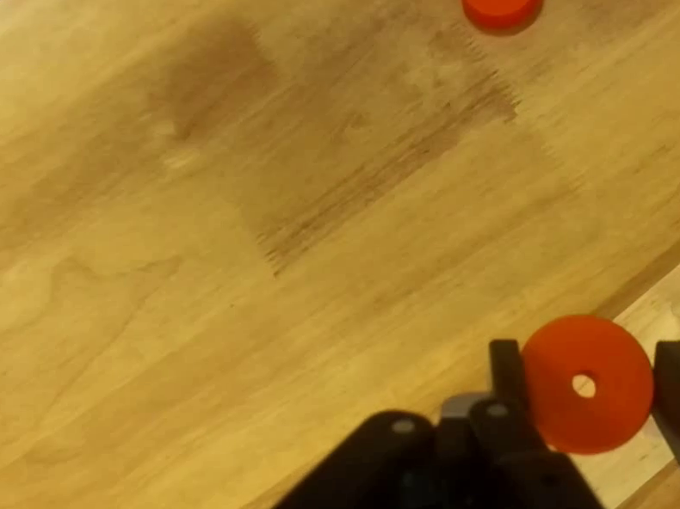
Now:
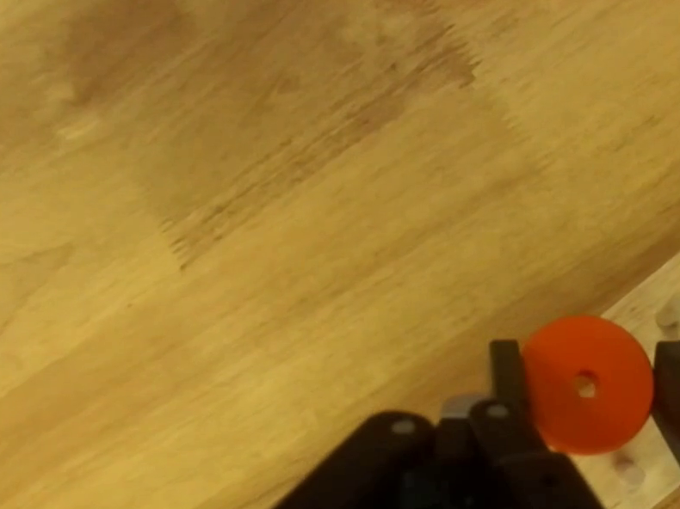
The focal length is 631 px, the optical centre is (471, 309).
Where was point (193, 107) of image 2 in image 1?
[279, 140]
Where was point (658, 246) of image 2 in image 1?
[671, 251]
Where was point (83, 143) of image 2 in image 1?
[186, 171]
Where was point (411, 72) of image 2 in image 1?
[463, 110]
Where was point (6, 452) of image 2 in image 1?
[131, 429]
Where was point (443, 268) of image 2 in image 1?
[495, 271]
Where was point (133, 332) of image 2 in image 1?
[236, 328]
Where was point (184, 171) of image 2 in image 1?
[274, 194]
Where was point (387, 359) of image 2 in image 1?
[451, 347]
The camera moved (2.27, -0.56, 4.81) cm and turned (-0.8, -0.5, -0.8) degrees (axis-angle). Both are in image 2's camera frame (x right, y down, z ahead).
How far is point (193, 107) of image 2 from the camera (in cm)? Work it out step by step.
Same point in image 1: (279, 140)
Lens distortion: small
With the camera's turn undone = (279, 140) rotated by (0.8, 0.5, 0.8) degrees = (287, 128)
Parallax in x = 287 − 193 = 94 px
Pixels from centre = 287 − 471 = -184 px
Depth = (focal length × move right − pixels from centre × move ahead) ÷ parallax = (631 × 2.27 − (-184) × 4.81) ÷ 94 = (1432.37 − (-885.04)) ÷ 94 = 2317.41 ÷ 94 = 24.7 cm
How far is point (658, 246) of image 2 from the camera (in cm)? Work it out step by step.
Same point in image 1: (671, 251)
Lens distortion: small
With the camera's turn undone = (671, 251) rotated by (0.8, 0.5, 0.8) degrees = (678, 245)
Parallax in x = 678 − 658 = 20 px
Pixels from centre = 678 − 471 = 207 px
Depth = (focal length × move right − pixels from centre × move ahead) ÷ parallax = (631 × 2.27 − 207 × 4.81) ÷ 20 = (1432.37 − 995.67) ÷ 20 = 436.7 ÷ 20 = 21.8 cm
